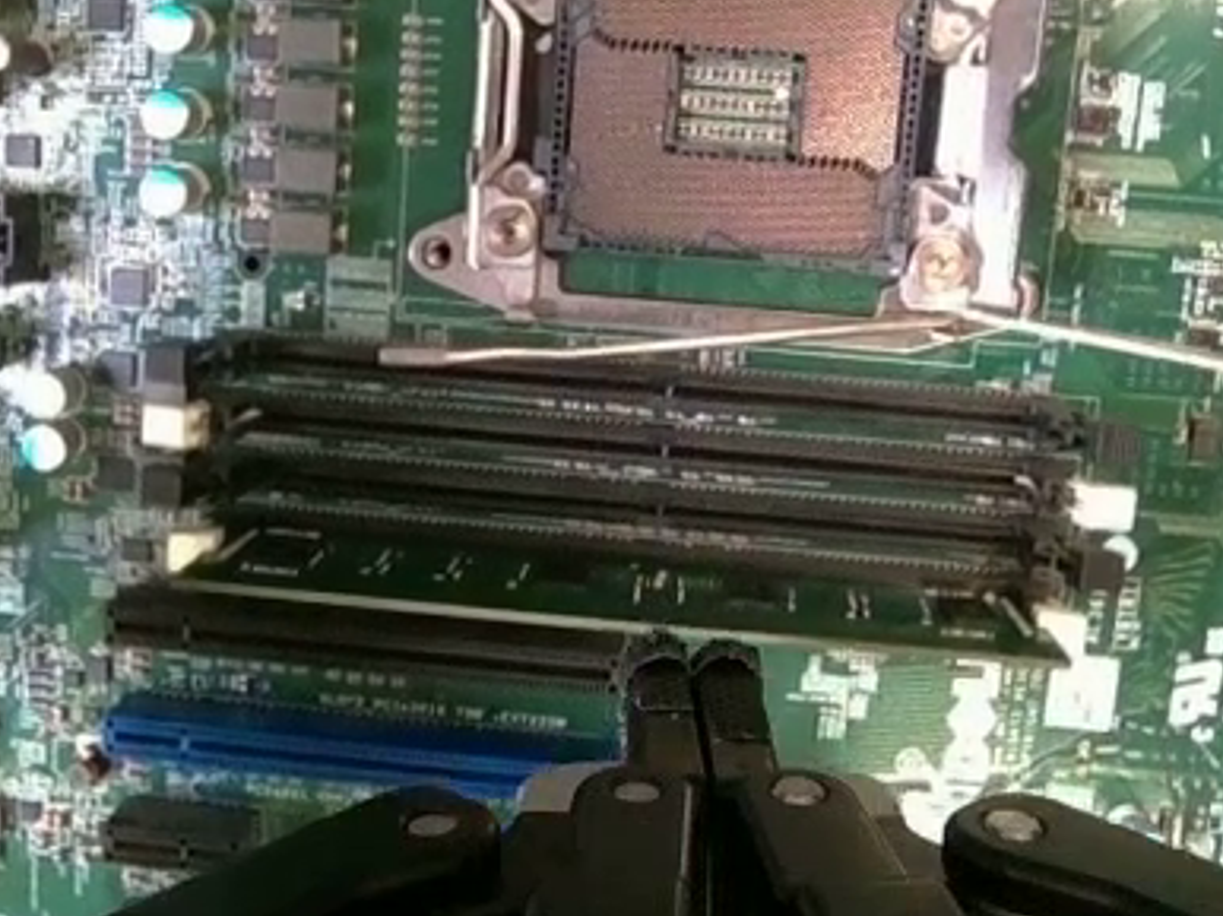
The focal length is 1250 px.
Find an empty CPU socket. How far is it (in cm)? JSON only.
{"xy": [730, 112], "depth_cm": 20.1}
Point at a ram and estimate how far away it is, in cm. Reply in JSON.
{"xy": [543, 565], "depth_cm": 20.4}
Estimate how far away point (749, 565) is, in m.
0.210
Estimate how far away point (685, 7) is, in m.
0.200
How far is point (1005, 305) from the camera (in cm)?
18.9
